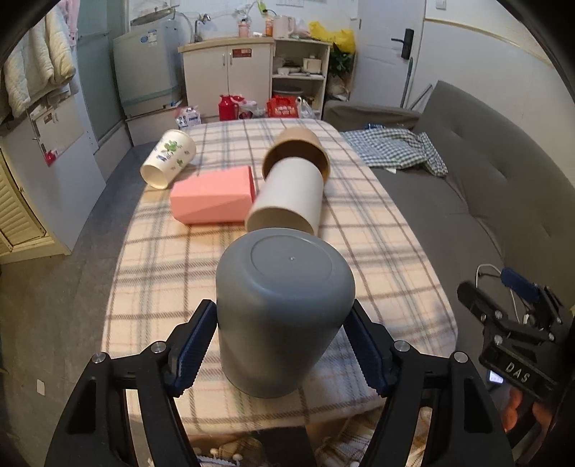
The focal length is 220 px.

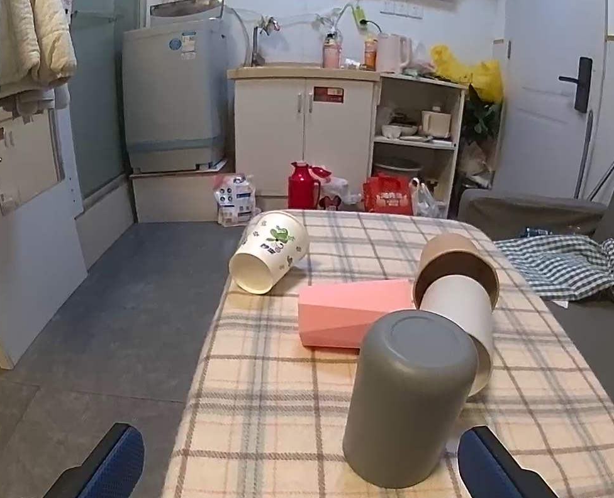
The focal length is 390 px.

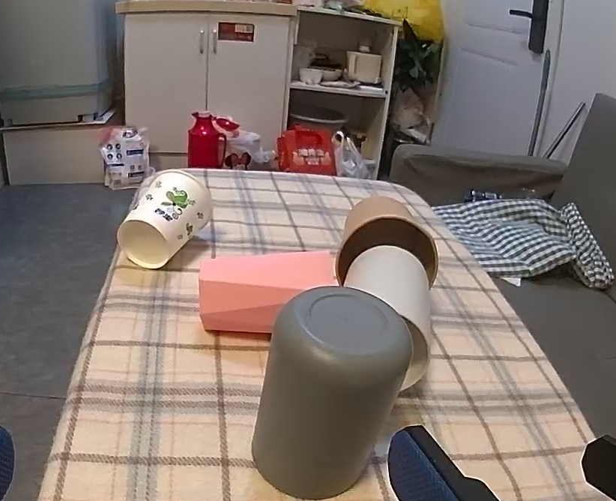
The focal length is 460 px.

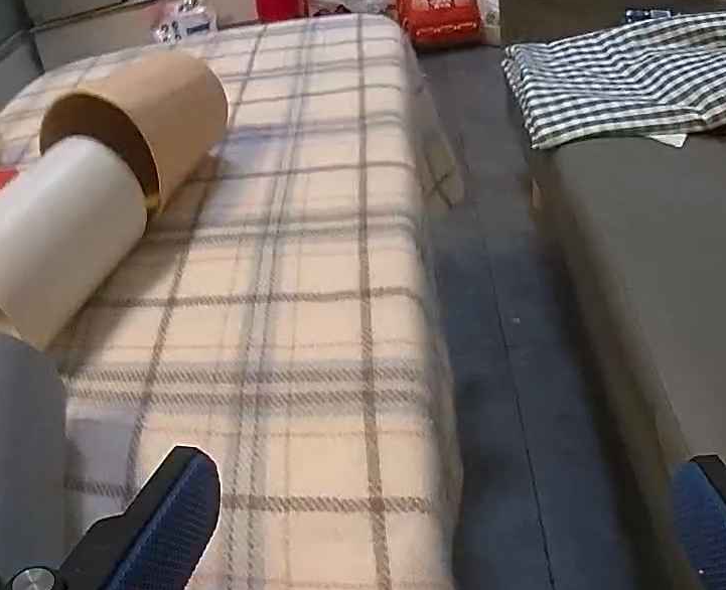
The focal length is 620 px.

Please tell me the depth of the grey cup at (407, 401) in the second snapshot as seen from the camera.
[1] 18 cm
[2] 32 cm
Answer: 1
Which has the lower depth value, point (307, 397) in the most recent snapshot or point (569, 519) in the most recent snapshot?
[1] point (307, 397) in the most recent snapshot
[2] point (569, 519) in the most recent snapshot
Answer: 1
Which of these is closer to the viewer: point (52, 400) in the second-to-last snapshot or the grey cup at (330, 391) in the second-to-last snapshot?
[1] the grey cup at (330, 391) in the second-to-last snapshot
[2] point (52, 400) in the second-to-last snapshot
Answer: 1
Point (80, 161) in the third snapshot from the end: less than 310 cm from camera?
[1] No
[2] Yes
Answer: 2
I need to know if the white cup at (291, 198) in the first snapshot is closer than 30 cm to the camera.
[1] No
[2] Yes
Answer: 2
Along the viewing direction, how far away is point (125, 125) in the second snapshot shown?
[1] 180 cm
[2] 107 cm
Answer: 1
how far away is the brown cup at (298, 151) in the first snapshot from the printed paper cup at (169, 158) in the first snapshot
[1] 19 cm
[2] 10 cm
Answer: 1
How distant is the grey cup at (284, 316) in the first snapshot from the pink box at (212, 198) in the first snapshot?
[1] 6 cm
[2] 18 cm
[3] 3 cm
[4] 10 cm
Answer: 2
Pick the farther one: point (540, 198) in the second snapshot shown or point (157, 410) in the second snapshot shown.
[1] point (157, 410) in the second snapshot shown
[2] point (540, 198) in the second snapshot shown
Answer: 2
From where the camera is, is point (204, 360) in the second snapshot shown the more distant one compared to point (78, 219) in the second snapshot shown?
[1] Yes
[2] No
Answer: 2
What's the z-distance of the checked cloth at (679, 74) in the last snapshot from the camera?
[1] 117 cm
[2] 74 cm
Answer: 2
